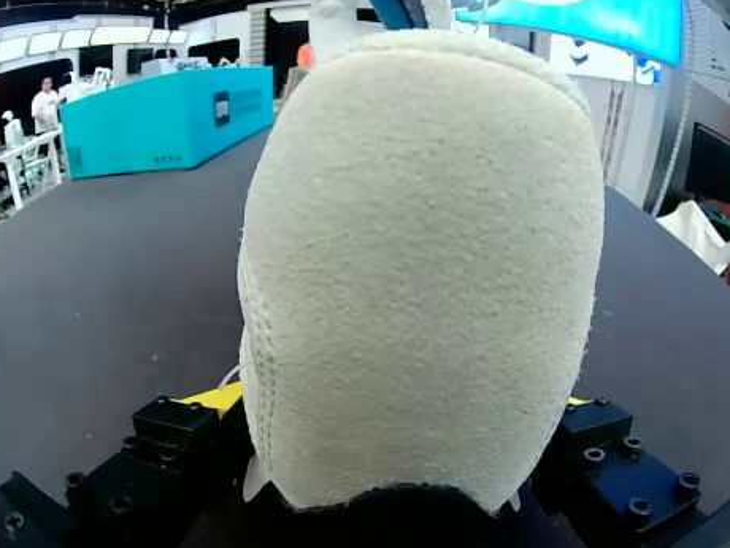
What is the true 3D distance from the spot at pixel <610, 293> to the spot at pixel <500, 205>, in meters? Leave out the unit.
0.223
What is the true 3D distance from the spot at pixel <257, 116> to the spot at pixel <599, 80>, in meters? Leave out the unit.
3.978
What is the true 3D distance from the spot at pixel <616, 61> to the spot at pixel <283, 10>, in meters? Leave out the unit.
4.727
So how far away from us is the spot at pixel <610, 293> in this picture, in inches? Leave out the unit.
7.7
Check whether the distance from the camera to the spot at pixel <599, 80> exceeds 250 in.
nope
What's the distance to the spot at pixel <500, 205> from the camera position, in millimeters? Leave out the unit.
41
